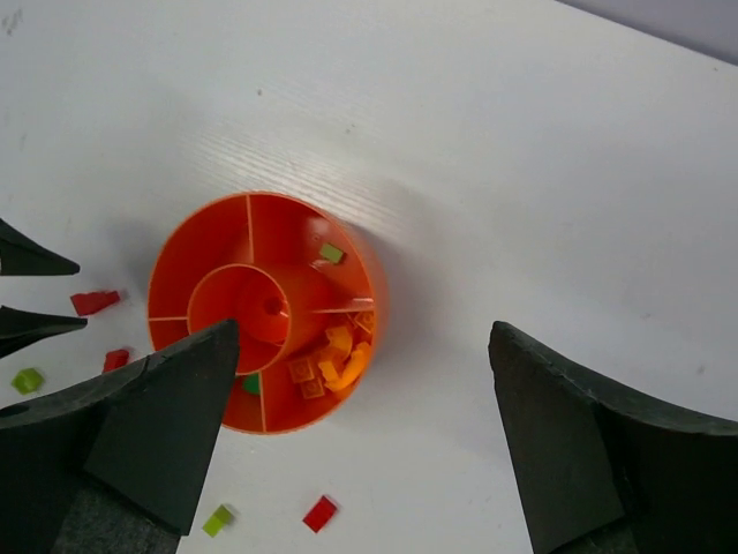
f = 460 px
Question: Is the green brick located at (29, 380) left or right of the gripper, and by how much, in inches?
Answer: 12.1 in left

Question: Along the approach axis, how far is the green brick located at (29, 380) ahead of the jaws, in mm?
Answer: 100 mm

